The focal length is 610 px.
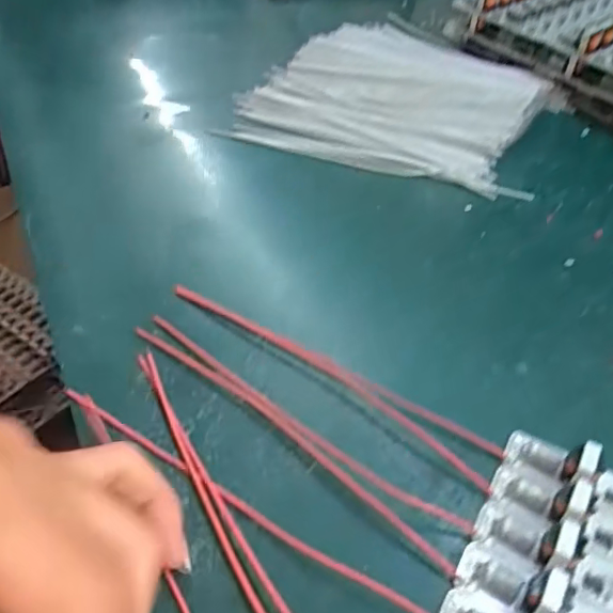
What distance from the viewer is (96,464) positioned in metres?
0.169

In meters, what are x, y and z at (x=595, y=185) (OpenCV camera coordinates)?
(0.141, -0.059, 0.296)

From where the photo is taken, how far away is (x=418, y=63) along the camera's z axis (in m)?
0.347

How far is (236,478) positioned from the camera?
19.3 centimetres

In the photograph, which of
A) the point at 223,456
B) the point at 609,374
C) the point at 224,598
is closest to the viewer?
the point at 224,598

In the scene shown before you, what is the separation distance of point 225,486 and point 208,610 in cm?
3.6

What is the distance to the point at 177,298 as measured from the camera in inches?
9.62

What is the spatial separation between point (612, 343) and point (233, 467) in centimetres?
14.9

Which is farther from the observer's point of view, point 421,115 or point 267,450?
point 421,115

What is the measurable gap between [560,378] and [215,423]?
0.125 metres

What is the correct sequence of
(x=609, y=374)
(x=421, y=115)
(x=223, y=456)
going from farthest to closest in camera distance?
1. (x=421, y=115)
2. (x=609, y=374)
3. (x=223, y=456)

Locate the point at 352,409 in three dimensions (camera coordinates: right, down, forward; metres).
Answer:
(0.016, 0.036, 0.212)

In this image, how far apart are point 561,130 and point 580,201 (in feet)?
0.189

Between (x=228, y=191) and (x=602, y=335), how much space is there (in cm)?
20.4

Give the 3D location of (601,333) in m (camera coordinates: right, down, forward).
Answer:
(0.114, 0.011, 0.235)

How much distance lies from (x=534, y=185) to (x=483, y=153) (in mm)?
31

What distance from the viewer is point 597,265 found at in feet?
0.852

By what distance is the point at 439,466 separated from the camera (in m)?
0.199

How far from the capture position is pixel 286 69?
1.144 feet

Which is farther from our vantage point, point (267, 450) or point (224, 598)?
point (267, 450)

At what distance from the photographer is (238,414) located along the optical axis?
211mm

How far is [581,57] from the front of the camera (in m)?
0.325

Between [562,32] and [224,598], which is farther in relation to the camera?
[562,32]
